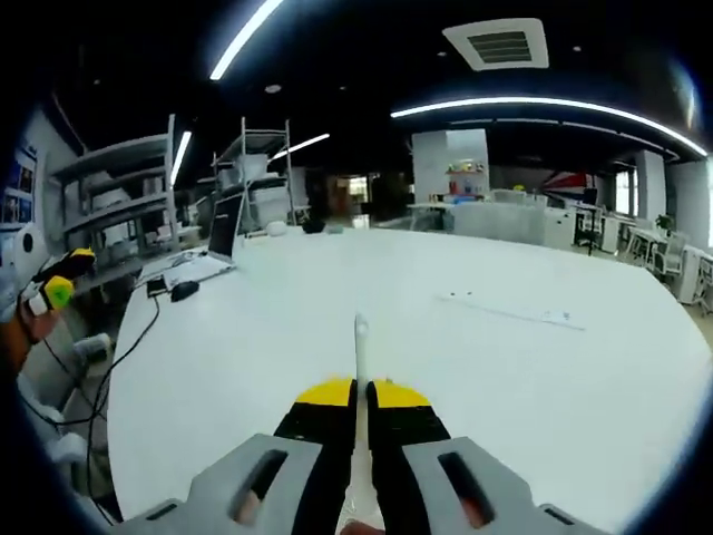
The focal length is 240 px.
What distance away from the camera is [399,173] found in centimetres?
527.8

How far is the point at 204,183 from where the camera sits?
471.3 cm

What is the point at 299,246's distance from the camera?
3.125 feet

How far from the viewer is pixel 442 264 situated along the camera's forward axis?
1.979 feet

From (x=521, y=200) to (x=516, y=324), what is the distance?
2.600 metres

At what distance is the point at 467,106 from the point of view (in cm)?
320.1

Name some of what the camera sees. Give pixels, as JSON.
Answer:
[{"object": "spoon", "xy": [360, 368]}]

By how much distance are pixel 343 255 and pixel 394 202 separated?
16.446 feet

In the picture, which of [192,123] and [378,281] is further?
[192,123]

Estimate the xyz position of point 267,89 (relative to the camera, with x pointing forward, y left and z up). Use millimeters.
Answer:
(2339, 1283, 2456)

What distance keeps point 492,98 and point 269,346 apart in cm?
399.0

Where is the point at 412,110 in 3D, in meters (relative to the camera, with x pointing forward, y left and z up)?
(3.365, -0.890, 2.755)

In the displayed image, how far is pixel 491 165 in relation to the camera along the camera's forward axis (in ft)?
13.592

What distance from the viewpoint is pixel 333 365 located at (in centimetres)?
27.3

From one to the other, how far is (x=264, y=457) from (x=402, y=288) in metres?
0.452

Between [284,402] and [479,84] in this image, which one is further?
[479,84]

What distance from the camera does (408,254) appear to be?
2.355ft

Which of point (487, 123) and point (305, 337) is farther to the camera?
point (487, 123)
